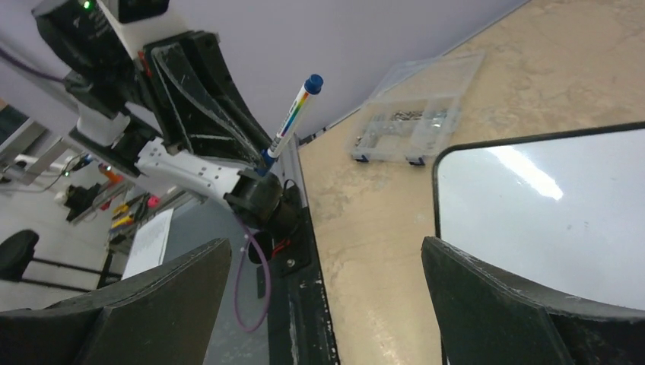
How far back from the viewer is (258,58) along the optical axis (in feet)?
2.282

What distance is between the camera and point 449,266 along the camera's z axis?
0.363ft

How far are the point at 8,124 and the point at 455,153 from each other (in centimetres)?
339.5

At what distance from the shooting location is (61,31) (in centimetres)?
27.6

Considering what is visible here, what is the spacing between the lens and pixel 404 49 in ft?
2.428

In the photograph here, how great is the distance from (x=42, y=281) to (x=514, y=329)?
309.5cm

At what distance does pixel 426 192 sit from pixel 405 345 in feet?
0.754

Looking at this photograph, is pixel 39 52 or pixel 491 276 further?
pixel 39 52

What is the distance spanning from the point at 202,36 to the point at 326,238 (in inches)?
15.45

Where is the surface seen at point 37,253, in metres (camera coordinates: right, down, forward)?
(-2.140, 0.489, 2.397)

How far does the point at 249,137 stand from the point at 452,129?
0.393m

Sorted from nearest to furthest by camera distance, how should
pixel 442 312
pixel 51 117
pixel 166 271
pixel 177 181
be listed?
1. pixel 166 271
2. pixel 442 312
3. pixel 177 181
4. pixel 51 117

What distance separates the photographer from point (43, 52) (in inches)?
25.25

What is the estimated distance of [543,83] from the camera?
1.714ft

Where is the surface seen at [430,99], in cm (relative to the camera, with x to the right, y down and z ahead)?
(18.7, -16.2, 60.7)

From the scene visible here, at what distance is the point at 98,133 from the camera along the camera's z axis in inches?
20.28

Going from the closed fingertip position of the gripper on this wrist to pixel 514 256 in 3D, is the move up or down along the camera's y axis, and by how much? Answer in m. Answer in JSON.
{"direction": "down", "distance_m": 0.032}

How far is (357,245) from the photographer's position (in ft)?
1.773

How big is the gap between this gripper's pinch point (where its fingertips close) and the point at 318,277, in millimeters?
411

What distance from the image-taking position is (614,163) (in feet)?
0.765

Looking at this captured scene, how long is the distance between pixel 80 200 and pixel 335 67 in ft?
4.559

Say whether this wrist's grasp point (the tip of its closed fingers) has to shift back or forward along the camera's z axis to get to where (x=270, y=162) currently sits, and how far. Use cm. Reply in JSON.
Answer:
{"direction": "forward", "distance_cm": 13.3}

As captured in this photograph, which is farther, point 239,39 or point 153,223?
point 153,223

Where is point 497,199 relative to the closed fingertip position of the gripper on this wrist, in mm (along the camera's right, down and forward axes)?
(145, -15, 131)

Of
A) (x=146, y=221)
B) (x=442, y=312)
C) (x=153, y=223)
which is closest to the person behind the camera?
(x=442, y=312)

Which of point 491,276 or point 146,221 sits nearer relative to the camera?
point 491,276

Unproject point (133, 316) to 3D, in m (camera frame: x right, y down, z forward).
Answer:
(-0.041, 0.027, 0.069)
